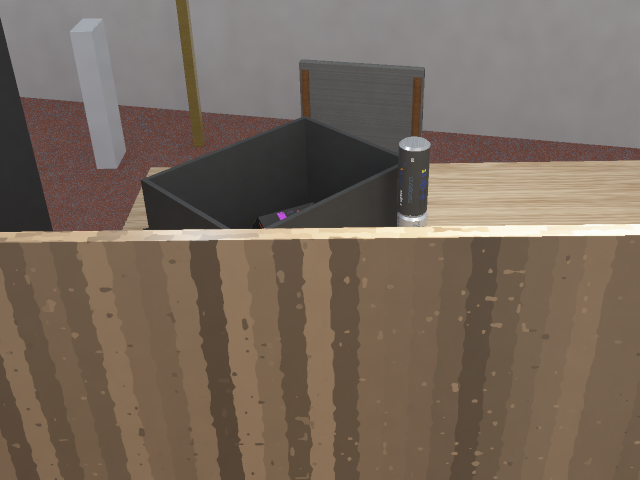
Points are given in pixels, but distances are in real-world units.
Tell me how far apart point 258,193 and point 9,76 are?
682 millimetres

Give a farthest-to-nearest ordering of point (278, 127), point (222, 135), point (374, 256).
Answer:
point (222, 135) > point (278, 127) > point (374, 256)

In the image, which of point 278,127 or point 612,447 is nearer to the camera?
point 612,447

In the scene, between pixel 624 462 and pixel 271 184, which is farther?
pixel 271 184

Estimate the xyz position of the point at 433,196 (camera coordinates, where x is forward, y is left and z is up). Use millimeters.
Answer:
(1761, -259, 99)

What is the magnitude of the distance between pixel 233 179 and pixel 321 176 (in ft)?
0.675

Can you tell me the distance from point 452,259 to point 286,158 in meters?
0.912

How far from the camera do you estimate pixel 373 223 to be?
4.652ft

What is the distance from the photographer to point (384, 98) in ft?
8.423

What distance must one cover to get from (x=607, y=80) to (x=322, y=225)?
9.476 feet

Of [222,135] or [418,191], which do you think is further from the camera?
[222,135]

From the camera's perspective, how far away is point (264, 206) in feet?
5.324

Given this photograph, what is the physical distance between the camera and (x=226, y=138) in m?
4.104

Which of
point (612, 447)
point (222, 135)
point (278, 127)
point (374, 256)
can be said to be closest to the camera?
point (374, 256)

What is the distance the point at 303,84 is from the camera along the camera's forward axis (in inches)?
102.50

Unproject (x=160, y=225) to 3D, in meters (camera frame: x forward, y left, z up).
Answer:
(1.403, 0.290, 0.026)

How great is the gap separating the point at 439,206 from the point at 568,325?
95.1 cm

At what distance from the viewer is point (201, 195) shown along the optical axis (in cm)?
149.1

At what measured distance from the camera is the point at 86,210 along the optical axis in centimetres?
348.4

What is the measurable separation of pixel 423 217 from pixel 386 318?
0.594 meters

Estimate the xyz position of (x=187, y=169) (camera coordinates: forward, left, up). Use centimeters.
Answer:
(144.4, 24.8, 13.2)

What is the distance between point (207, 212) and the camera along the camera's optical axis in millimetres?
1519

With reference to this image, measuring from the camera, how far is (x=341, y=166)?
1578 millimetres
